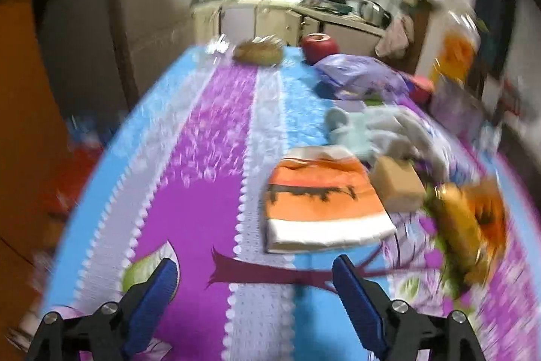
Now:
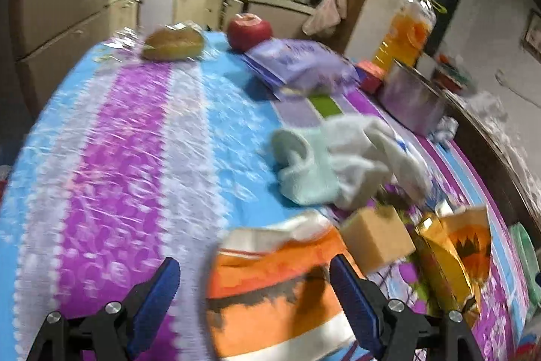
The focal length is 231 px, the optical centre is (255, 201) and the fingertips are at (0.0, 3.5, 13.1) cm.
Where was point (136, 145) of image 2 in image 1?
[231, 112]
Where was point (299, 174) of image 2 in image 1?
[340, 133]
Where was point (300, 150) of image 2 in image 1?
[343, 121]
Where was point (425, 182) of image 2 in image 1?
[444, 157]
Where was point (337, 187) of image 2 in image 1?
[369, 149]
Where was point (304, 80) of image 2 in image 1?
[358, 85]
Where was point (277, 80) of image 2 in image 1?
[337, 83]
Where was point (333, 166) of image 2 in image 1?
[368, 136]
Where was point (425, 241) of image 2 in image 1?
[443, 202]
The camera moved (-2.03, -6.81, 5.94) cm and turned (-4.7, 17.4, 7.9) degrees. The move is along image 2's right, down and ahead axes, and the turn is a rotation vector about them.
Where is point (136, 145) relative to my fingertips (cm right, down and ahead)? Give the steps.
In image 1: (231, 112)
Lens distortion: large, but it mostly cancels out here
Without the rotation = (231, 112) rotated by (4.7, -17.4, -7.9) degrees = (137, 90)
Shift in y = 90 - 145 = -55 px
Pixels from centre = 90 - 201 = -111 px
Depth = (focal length * move down - pixels from centre * move ahead) / shift = (231 * (-6.81) - (-111) * 5.94) / (-55) = (-1573.11 - (-659.34)) / (-55) = -913.77 / (-55) = 16.6 cm
Right of the camera ~ -9.7 cm
Down from the camera ~ -4.6 cm
From the fingertips = (right, down, depth) - fingertips = (-9.7, -4.6, 16.6) - (0.0, 3.5, 13.1) = (-9.7, -8.1, 3.5) cm
Would the fingertips close on that exact spot? no
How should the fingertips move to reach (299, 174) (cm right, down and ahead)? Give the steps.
In image 1: (340, 133)
Lens distortion: too large to triangulate
Depth by eye ~ 14.9 cm
Right of the camera = (x - centre x) * depth / focal length = (299 - 255) * 14.9 / 231 = 2.8 cm
Down from the camera = (y - centre y) * depth / focal length = (174 - 201) * 14.9 / 231 = -1.7 cm
From the fingertips = (right, down, depth) - fingertips = (2.8, -1.7, 14.9) - (0.0, 3.5, 13.1) = (2.8, -5.2, 1.8) cm
Would the fingertips close on that exact spot? no
